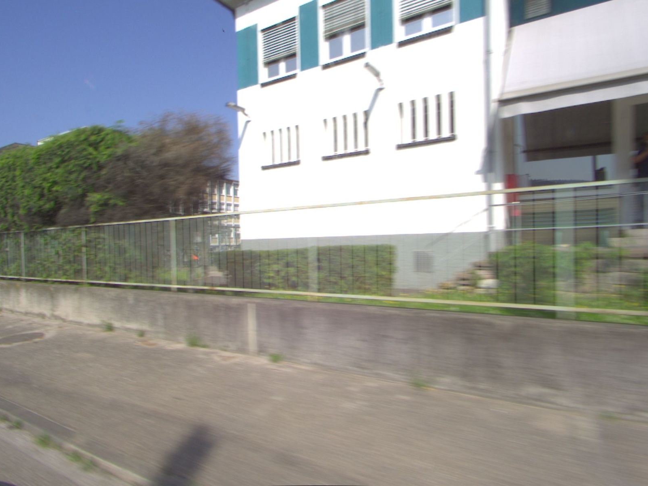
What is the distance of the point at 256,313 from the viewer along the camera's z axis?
486 cm

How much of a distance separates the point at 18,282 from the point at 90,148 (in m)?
3.95

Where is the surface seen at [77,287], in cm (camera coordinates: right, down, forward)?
(-452, 79, 718)

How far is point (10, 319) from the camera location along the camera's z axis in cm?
795

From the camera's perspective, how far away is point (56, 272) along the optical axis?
8.02 metres

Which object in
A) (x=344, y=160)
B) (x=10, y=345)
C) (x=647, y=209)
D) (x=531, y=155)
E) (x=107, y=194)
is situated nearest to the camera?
(x=10, y=345)

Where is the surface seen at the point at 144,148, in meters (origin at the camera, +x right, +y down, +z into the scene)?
(-2.87, -1.46, 6.31)

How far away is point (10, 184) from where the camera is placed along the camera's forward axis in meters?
8.12

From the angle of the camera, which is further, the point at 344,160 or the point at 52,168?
the point at 344,160

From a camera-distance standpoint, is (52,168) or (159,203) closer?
(159,203)

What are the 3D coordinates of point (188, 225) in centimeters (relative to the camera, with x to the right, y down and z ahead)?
(-232, -28, 673)

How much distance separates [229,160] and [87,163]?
2.56 m

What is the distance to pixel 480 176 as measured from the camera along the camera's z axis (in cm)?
826

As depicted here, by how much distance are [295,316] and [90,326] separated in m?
4.48

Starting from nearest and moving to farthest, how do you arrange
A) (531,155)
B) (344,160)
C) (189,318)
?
(189,318) → (344,160) → (531,155)

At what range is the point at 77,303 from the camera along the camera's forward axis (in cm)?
713

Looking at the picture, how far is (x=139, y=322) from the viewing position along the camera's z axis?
615 cm

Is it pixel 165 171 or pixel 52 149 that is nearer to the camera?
pixel 165 171

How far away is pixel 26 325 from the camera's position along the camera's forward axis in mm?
7356

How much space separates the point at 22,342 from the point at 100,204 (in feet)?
7.90

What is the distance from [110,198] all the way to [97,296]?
5.41 ft

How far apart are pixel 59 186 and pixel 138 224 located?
2225 mm

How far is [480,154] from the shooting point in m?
8.25
